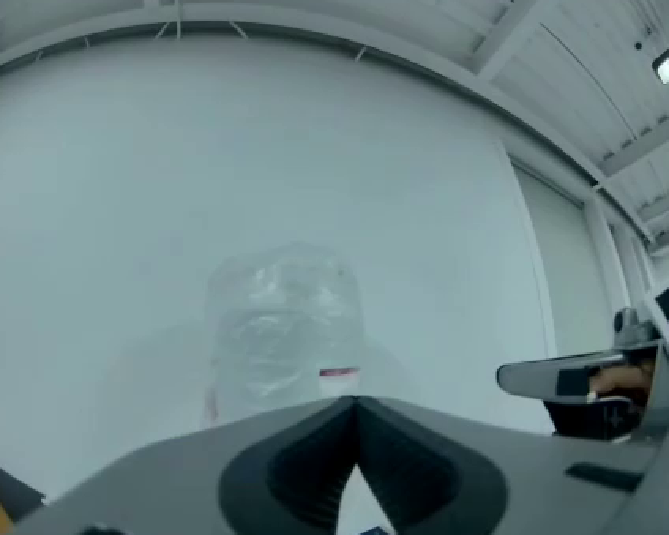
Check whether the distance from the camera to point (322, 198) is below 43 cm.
no
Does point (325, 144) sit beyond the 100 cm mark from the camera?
no
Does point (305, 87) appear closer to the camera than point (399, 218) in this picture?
no
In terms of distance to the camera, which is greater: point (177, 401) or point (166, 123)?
point (166, 123)
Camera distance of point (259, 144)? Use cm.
74.1
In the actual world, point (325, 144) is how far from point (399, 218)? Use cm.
37.5
